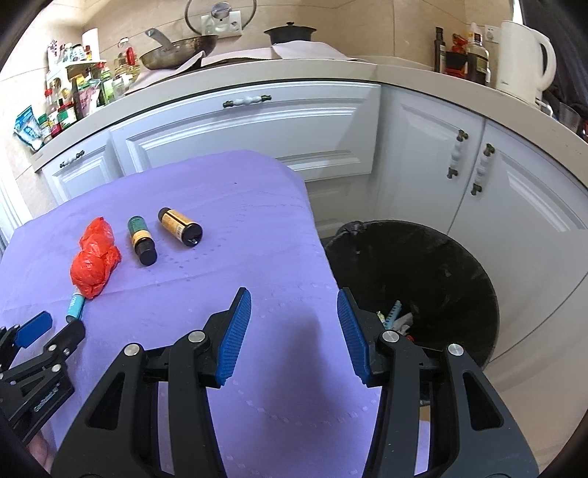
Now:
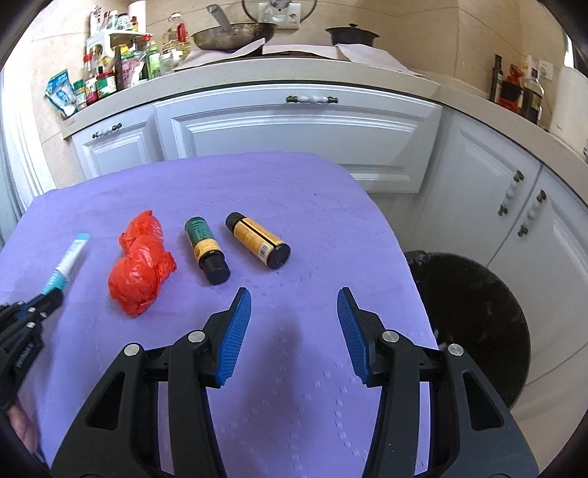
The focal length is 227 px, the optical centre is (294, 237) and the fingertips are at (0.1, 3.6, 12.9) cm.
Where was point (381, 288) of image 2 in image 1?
[278, 249]
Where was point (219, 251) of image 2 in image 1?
[149, 238]
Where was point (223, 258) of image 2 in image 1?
[153, 244]
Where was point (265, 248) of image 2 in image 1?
[179, 229]
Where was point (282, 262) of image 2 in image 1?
[195, 240]
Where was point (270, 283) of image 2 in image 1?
[187, 258]
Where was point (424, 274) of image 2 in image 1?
[364, 244]
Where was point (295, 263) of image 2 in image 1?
[209, 240]
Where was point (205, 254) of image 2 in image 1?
[138, 242]
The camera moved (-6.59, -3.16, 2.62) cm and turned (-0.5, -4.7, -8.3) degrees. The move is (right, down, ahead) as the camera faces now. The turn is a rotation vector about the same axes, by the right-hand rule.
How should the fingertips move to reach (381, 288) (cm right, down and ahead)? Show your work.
In image 1: (278, 249)
Lens distortion: too large to triangulate
Depth by eye ≈ 16.6 cm
Right of the camera ≈ 6.8 cm
Down from the camera ≈ 4.0 cm
From the fingertips = (right, down, depth) − fingertips = (6.8, 4.0, 16.6) − (0.1, 3.6, 12.9) = (6.7, 0.4, 3.7) cm
Between the fingers? no
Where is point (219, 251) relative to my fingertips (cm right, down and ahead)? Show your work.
In image 1: (149, 238)
Lens distortion: too large to triangulate
Depth by eye ≈ 17.5 cm
Right of the camera ≈ -6.0 cm
Down from the camera ≈ 1.1 cm
From the fingertips = (right, down, depth) − fingertips = (-6.0, 1.1, 17.5) − (0.1, 3.6, 12.9) = (-6.1, -2.5, 4.6) cm
Between the fingers? no
